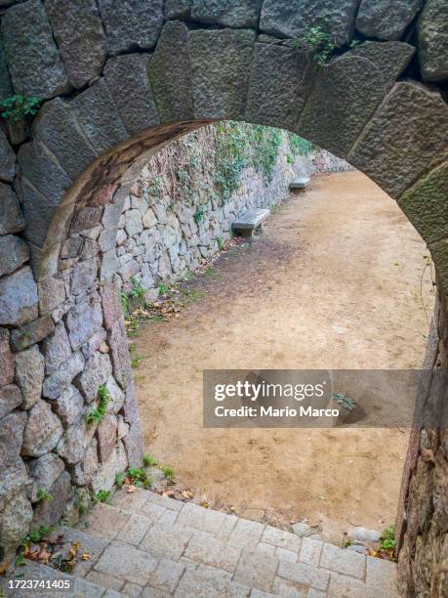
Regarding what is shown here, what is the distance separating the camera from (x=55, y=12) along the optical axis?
1670 mm

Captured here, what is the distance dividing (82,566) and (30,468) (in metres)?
0.62

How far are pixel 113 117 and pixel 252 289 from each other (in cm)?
539

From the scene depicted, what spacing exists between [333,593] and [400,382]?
2.68 meters

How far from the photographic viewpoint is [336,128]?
149 cm

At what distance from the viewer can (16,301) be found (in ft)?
6.89

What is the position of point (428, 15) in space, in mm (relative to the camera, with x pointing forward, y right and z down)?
(1294, 631, -872)

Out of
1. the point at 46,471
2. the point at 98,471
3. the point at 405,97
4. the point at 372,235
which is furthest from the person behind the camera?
the point at 372,235

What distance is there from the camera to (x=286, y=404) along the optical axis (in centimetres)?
439

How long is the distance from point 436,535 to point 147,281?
5.16m

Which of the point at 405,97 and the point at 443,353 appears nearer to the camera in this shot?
the point at 405,97

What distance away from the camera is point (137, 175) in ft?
8.57

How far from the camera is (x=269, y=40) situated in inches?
58.8

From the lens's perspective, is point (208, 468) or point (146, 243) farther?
point (146, 243)

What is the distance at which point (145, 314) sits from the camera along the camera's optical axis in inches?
240

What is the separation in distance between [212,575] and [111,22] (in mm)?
2795

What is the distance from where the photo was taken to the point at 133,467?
3.35m

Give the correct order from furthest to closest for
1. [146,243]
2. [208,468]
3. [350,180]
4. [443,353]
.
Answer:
[350,180], [146,243], [208,468], [443,353]

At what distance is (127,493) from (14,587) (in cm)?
106

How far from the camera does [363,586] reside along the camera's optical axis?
244 centimetres

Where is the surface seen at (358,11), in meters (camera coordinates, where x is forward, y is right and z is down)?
(1.37, 0.44, -0.94)

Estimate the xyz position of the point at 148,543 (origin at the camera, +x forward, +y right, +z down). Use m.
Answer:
(2.63, -0.47, 1.53)

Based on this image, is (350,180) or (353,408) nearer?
(353,408)
